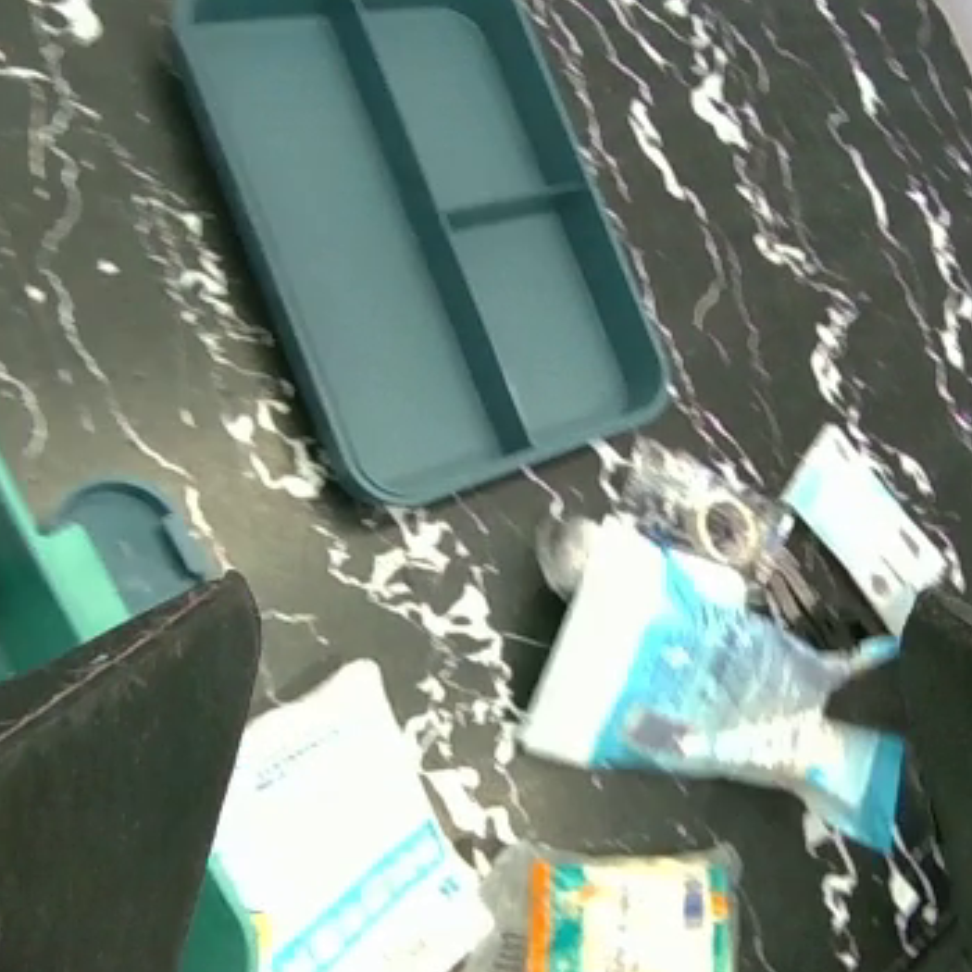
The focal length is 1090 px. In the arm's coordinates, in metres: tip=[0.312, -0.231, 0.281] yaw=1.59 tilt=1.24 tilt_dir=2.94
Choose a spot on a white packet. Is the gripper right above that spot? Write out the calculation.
White packet: pixel (356, 887)
Spot straight below the gripper: (159, 720)
Gap right in the picture ≈ 0.067 m
Gap up in the picture ≈ -0.054 m
Picture right, in the arm's axes = (cos(yaw), sin(yaw)) = (cos(1.59), sin(1.59)) = (-0.019, 1.000)
Picture up, in the arm's axes = (-sin(yaw), cos(yaw)) = (-1.000, -0.019)
Move = gap right × picture right + gap up × picture up = 0.067 × (-0.019, 1.000) + (-0.054) × (-1.000, -0.019) = (0.053, 0.068) m
New position = tip + move = (0.312, -0.231) + (0.053, 0.068) = (0.365, -0.163) m
Distance to move = √(0.053² + 0.068²) = 0.086 m
Lined up (within 0.02 m)? 0.086 ≥ 0.02, so no
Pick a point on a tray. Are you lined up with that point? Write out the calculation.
Tray: pixel (467, 334)
Spot straight below the gripper: (159, 720)
Gap right in the picture ≈ 0.101 m
Gap up in the picture ≈ 0.158 m
Picture right, in the arm's axes = (cos(yaw), sin(yaw)) = (cos(1.59), sin(1.59)) = (-0.019, 1.000)
Picture up, in the arm's axes = (-sin(yaw), cos(yaw)) = (-1.000, -0.019)
Move = gap right × picture right + gap up × picture up = 0.101 × (-0.019, 1.000) + 0.158 × (-1.000, -0.019) = (-0.160, 0.098) m
New position = tip + move = (0.312, -0.231) + (-0.160, 0.098) = (0.152, -0.133) m
Distance to move = √((-0.160)² + 0.098²) = 0.188 m
Lined up (within 0.02 m)? 0.188 ≥ 0.02, so no
